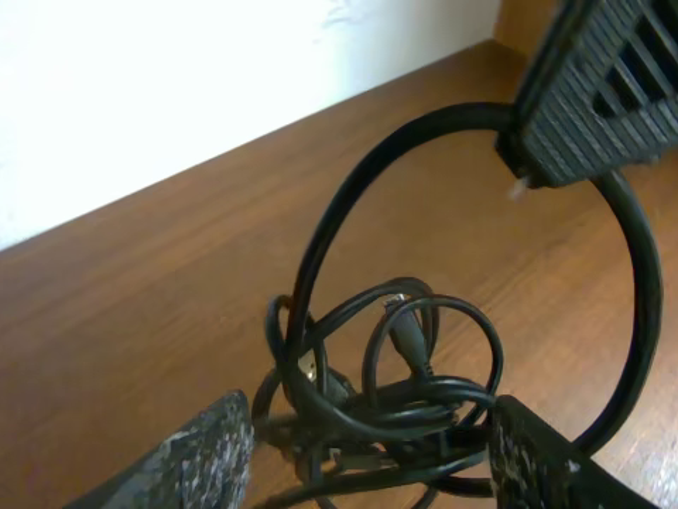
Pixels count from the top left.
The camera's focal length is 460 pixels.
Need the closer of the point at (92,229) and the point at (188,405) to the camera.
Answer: the point at (188,405)
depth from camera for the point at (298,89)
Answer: 0.691 m
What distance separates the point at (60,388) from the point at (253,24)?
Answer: 0.457 m
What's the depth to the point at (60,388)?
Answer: 0.435 m
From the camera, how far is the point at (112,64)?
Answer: 0.503 m
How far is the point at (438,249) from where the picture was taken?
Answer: 0.550 m
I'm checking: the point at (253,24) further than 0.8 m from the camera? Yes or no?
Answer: no
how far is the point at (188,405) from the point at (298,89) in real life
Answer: 0.471 m
